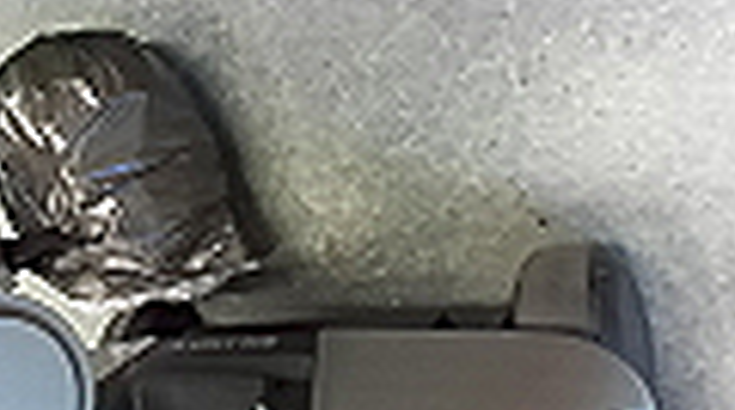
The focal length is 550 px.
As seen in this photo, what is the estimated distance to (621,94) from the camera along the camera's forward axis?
42.8cm

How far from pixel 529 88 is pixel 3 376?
41.9 cm

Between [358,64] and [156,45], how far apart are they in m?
0.284

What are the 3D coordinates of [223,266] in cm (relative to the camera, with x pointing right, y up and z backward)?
(-16.0, -6.8, -61.9)

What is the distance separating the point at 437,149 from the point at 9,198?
45.9cm

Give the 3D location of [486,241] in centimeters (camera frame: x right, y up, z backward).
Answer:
(11.3, -3.4, -52.7)

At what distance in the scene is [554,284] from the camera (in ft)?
1.309

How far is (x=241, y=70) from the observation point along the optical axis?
603 millimetres

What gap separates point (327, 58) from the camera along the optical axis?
1.788ft

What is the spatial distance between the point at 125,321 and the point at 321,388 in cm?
41.7

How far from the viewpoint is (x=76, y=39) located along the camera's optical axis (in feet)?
1.821

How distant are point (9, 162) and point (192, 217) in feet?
0.644

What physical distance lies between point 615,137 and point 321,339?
283 millimetres

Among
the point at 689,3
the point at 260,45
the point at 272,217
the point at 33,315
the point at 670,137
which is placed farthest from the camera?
the point at 272,217

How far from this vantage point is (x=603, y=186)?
0.458 metres

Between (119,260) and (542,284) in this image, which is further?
(119,260)

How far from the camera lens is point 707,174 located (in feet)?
1.372

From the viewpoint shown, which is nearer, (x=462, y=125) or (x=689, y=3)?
(x=689, y=3)

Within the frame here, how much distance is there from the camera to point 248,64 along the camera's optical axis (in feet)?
1.953

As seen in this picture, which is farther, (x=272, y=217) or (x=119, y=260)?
(x=272, y=217)

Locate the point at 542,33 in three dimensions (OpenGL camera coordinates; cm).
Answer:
(14.0, 13.9, -44.1)

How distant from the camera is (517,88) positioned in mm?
465

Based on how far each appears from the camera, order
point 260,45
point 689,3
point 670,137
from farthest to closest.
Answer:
point 260,45
point 670,137
point 689,3
